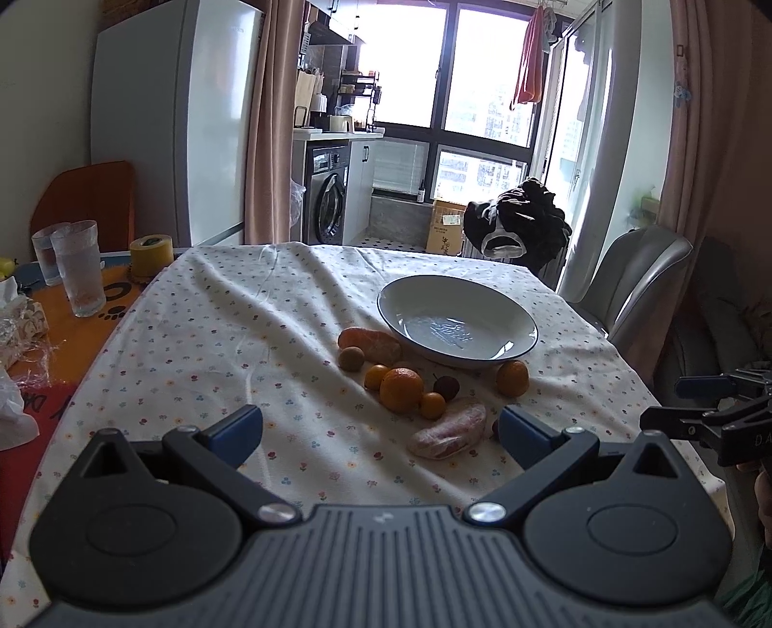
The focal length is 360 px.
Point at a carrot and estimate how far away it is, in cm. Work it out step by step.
Position in the image: (369, 344)
Edge pixels: (337, 338), (401, 351)
Size in the image = √((401 - 337)² + (351 - 338)²) = 65 px
Actual size ≈ 7.4 cm
Depth = focal length · actual size / size in the image = 360 · 7.4 / 65 = 41.0 cm
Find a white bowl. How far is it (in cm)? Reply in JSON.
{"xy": [507, 309], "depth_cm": 48.3}
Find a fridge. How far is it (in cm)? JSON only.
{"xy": [179, 126], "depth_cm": 81.2}
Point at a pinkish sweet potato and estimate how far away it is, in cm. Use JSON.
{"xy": [449, 431], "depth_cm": 29.5}
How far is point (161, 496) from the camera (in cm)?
5.4
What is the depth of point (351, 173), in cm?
227.3
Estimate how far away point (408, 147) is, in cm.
276.3
